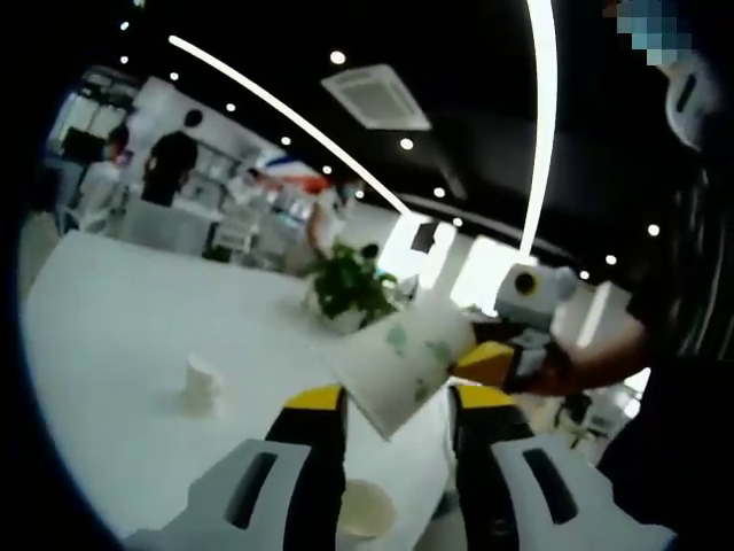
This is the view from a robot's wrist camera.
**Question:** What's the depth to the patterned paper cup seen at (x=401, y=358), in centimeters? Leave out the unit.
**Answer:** 12.9

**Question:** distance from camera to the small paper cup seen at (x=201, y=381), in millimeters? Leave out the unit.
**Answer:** 239

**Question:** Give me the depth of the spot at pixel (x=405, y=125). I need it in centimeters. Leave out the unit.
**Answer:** 220.8

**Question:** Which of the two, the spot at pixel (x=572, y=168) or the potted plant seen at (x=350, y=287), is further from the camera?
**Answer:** spot at pixel (x=572, y=168)

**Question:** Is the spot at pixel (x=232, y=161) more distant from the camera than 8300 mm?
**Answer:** no

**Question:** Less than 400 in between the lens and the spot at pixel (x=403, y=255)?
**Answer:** yes

